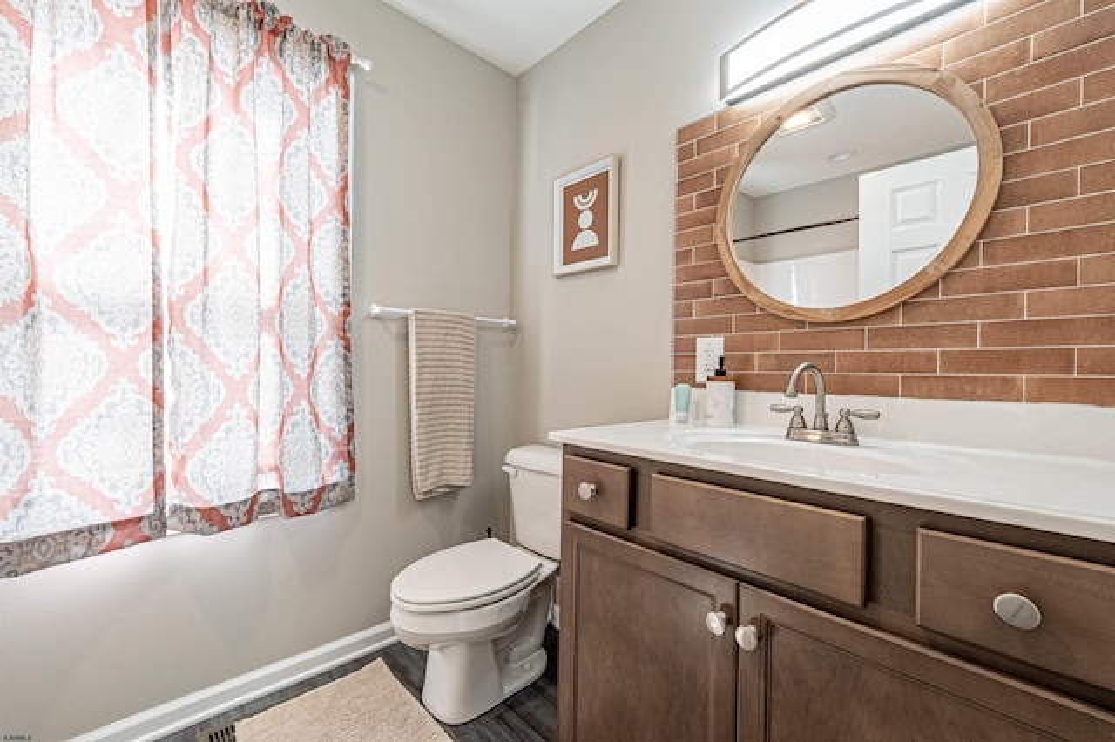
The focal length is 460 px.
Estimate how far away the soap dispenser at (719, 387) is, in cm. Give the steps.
Edge pixels: (720, 355), (720, 427)
Physical size ≈ 20.3 cm
Size in pixels = 427 - 355 = 72 px
Distance from the camera = focal length · physical size / size in pixels = 460 · 20.3 / 72 = 129.7 cm
